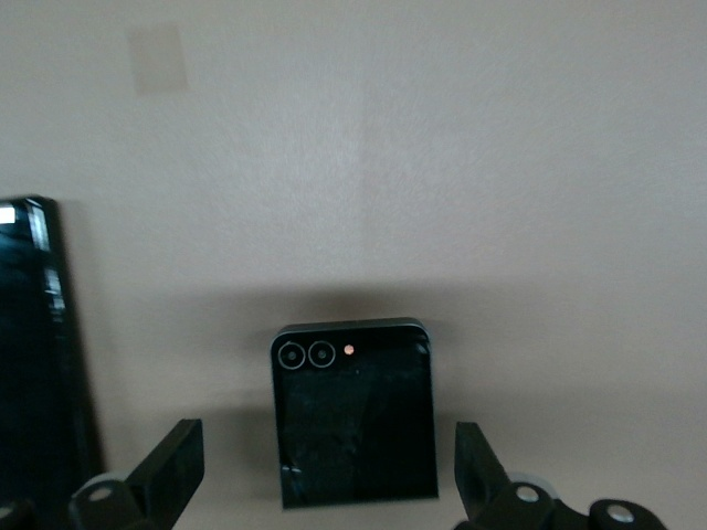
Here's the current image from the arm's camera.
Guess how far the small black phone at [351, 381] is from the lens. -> 18.4 cm.
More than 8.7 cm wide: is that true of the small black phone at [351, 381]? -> No.
